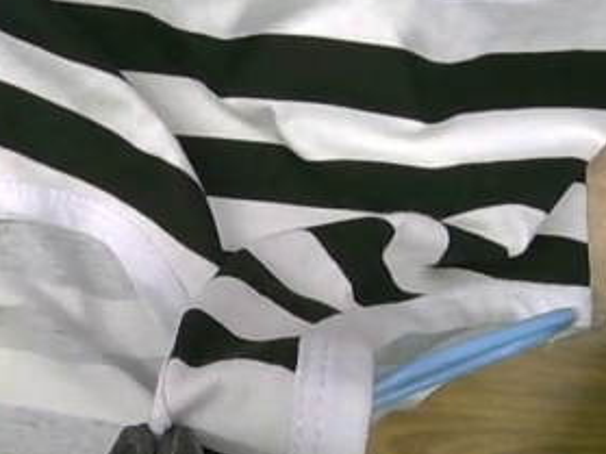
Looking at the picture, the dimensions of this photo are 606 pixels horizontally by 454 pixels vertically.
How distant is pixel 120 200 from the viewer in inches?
10.35

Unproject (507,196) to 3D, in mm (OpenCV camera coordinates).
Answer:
(59, -8, 264)

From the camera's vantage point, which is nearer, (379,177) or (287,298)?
(287,298)

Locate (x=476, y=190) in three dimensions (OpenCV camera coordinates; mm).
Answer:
(51, -10, 266)

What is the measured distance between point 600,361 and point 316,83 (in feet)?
0.411

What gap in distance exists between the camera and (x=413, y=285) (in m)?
0.252

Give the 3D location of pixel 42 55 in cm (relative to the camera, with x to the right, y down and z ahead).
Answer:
(-8.0, -5.2, 26.0)

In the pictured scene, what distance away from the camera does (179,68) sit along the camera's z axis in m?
0.273

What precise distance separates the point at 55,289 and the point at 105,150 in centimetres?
4.6

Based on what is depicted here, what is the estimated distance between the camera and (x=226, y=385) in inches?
5.73

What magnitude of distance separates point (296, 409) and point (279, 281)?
106mm

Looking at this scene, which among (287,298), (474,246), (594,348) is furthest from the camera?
(594,348)

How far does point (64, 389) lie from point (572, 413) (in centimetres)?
16.2

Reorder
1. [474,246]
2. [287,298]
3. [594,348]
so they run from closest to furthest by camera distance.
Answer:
[287,298]
[474,246]
[594,348]

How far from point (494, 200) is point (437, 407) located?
0.233ft

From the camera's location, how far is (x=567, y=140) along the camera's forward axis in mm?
262

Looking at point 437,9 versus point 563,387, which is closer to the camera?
point 437,9

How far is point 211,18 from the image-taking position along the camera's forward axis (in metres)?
0.265

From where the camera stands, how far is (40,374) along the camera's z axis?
0.260 metres

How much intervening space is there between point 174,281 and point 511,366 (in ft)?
0.370

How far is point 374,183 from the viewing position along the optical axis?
0.270 metres

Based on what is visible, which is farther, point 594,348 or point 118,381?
point 594,348

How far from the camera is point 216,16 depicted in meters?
0.264
